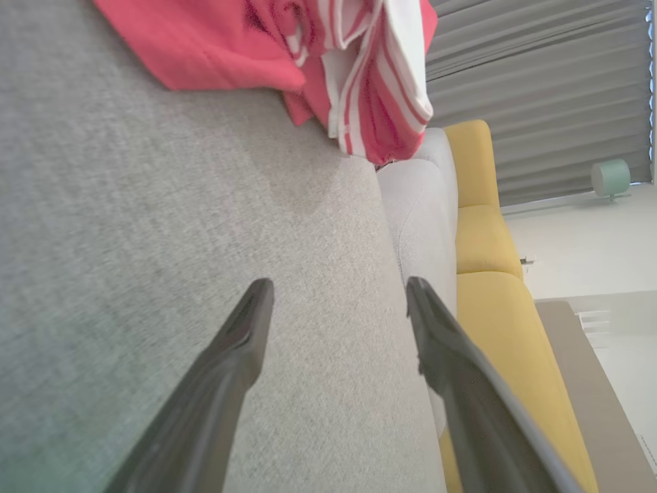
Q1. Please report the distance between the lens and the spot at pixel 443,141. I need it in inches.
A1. 83.5 in

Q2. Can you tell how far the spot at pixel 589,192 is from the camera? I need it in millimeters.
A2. 3144 mm

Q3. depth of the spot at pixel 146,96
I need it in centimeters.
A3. 11.6 cm

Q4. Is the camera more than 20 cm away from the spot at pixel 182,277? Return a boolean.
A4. false

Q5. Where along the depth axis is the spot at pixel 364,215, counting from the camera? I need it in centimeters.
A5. 29.3 cm

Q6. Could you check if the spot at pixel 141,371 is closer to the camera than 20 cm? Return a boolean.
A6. true

